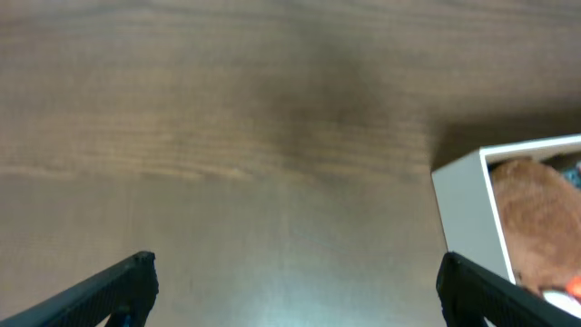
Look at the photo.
Compute the depth of the point at (252, 146) in camera coordinates.
I'd estimate 34.5 centimeters.

Along the optical axis, what's the offset from the point at (466, 203) to the point at (14, 76)?
About 14.1 centimeters.

Can you tell how far the point at (412, 60) is from the camera?
I'd say 35.2 centimeters.

How far is the point at (358, 174) from the point at (178, 236)?
Roughly 21.2 centimeters in a straight line.

